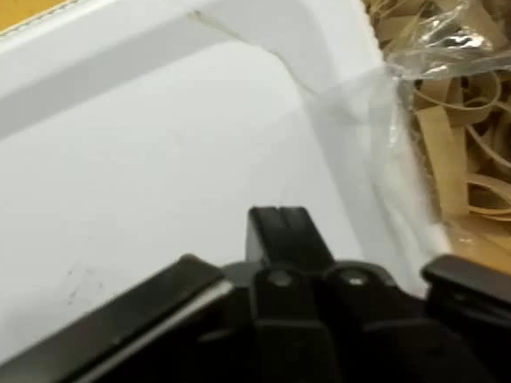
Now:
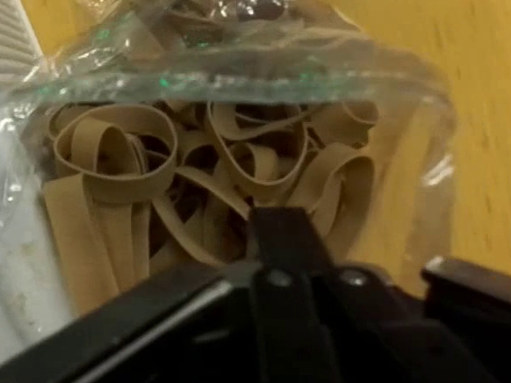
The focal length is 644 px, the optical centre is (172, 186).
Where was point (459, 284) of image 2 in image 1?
on the gripper
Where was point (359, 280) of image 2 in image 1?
on the gripper
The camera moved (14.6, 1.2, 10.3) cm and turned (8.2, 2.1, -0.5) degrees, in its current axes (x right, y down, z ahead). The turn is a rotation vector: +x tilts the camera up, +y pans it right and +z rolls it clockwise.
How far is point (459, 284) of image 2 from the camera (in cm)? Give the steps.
In image 1: it moves with the camera, so can't triangulate
Depth by eye ≈ 12.0 cm
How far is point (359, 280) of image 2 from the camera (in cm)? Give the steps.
In image 1: it moves with the camera, so can't triangulate
Depth by eye ≈ 12.3 cm
